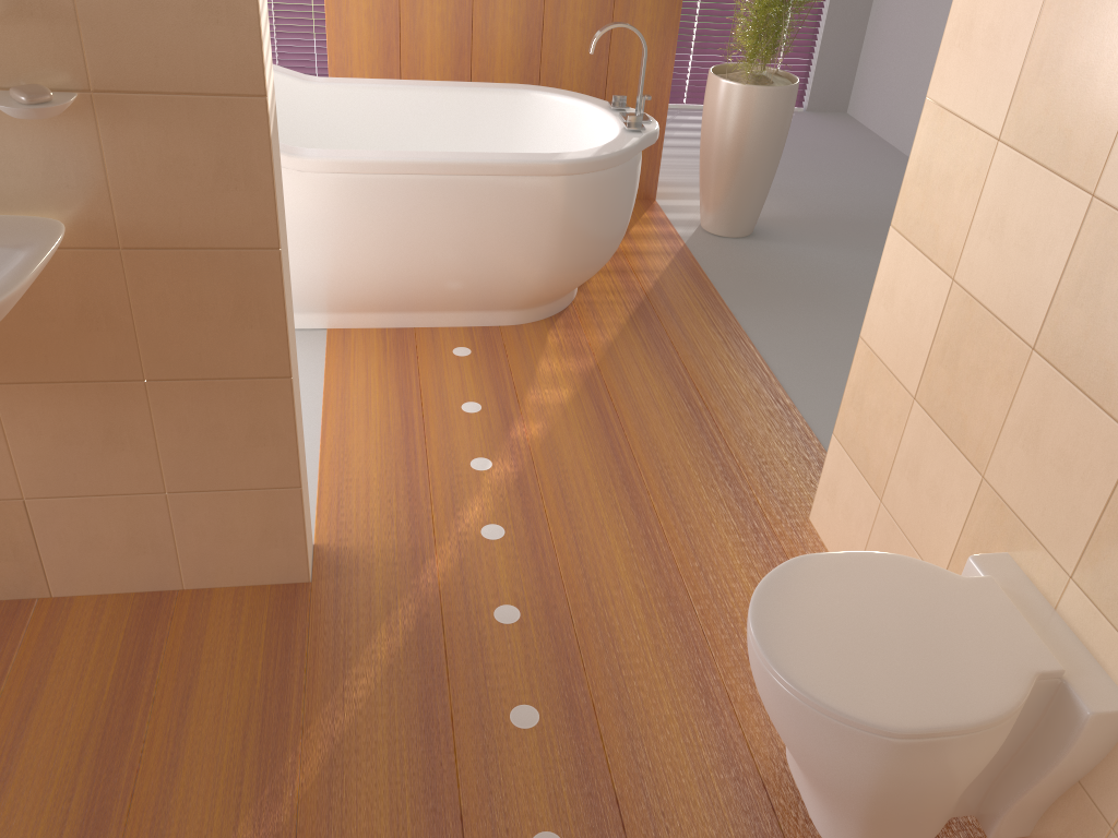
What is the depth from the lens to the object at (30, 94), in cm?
147.8
